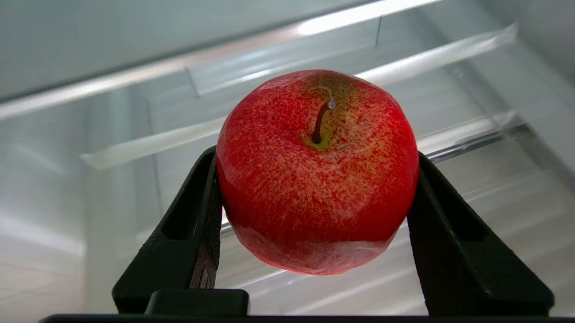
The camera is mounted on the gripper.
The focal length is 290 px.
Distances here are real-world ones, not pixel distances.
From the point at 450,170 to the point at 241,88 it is 29.4 cm.
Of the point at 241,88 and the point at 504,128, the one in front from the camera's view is the point at 504,128.
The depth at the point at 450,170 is 36.0 cm.
